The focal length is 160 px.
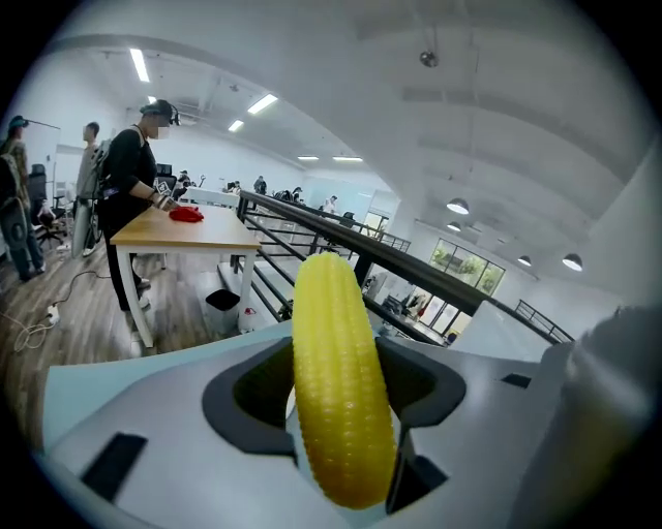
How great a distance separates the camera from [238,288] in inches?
55.63

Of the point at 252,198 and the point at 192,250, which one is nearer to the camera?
the point at 192,250

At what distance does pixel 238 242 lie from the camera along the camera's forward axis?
0.805 meters

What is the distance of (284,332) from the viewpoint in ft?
1.192

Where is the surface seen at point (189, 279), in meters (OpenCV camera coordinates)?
(-1.528, 0.173, 1.333)

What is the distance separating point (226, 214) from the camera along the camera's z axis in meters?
1.291

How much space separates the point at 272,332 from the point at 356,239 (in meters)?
0.426

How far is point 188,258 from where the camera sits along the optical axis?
1.619 meters

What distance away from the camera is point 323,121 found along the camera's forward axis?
1578mm

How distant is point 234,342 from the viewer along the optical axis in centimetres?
27.9

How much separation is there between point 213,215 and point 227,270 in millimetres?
710

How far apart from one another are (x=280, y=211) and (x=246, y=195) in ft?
2.228

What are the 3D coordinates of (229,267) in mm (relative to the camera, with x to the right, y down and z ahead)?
(-1228, 44, 1669)

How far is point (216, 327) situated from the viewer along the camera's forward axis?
1003mm

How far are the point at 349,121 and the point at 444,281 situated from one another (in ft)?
8.030

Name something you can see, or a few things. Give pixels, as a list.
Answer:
- yellow corn cob [341, 383]
